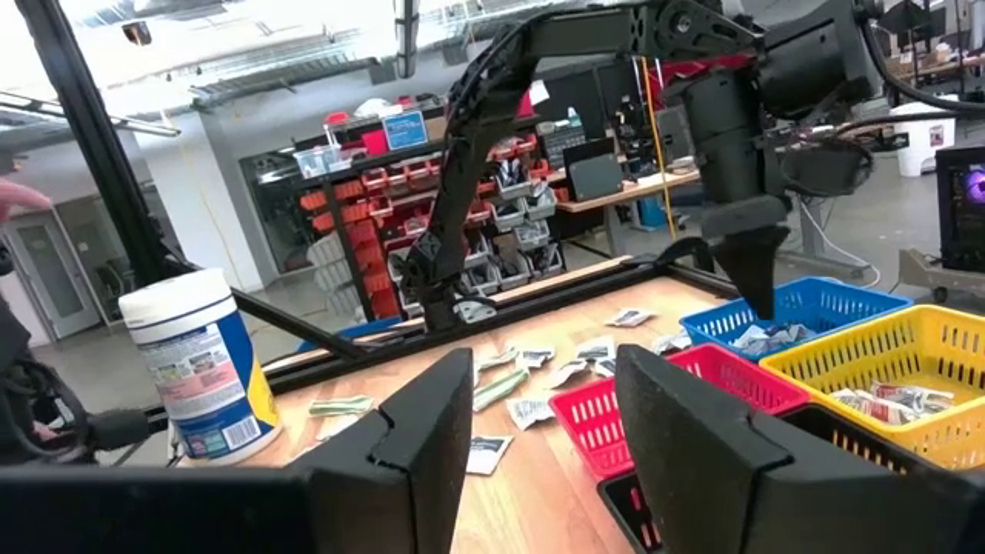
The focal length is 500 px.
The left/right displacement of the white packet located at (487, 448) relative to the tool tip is 1.8 centimetres left.
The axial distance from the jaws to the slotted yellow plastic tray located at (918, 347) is 25.1 centimetres.
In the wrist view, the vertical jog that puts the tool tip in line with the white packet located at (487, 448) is 24.8 centimetres down.
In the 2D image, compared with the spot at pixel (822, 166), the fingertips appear lower.
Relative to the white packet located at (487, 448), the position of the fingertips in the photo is higher.
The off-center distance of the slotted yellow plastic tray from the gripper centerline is 32.4 centimetres right.
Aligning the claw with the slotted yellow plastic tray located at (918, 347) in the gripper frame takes 32.4 centimetres right and 13.1 centimetres down.
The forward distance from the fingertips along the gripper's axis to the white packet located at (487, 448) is 27.6 centimetres.
